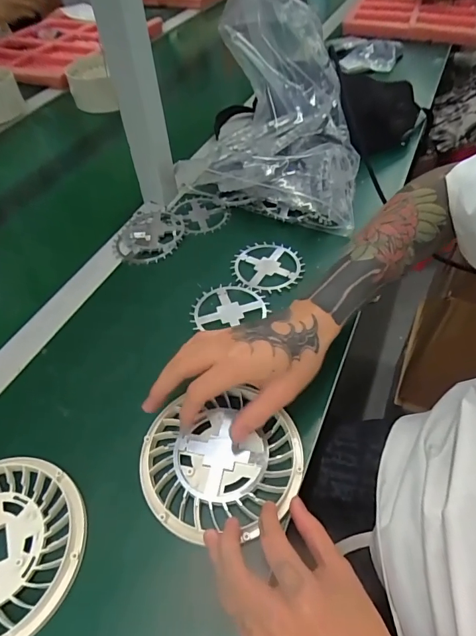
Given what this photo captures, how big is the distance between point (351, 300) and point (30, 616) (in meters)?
0.328

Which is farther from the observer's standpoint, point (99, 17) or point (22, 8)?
point (22, 8)

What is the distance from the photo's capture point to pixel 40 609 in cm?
27.5

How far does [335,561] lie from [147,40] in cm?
50.1

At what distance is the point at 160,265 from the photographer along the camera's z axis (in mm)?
512

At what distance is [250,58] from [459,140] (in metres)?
0.980

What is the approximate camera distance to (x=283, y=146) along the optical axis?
0.514 meters

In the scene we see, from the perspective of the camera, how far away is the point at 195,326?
0.438 metres

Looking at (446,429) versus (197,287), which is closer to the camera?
(446,429)

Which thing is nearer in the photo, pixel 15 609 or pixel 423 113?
pixel 15 609

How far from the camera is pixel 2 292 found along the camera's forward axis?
0.807m

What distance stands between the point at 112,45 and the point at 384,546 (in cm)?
55.7

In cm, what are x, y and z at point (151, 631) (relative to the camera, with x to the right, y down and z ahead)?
(-6.1, 22.1, 28.4)

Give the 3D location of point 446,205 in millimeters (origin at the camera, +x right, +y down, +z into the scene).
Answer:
(192, -103, 371)

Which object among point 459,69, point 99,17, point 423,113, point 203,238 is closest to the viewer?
point 99,17

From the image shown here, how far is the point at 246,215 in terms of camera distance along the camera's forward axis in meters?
0.569

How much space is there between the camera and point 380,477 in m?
0.411

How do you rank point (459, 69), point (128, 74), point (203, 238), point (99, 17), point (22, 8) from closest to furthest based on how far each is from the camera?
point (99, 17)
point (128, 74)
point (203, 238)
point (22, 8)
point (459, 69)

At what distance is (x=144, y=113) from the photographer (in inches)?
19.41

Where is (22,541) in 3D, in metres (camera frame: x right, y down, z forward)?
(-0.163, 0.169, 0.304)

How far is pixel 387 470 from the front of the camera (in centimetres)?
41.3

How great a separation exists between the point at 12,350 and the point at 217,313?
0.740 ft

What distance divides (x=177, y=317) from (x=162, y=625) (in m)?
0.273
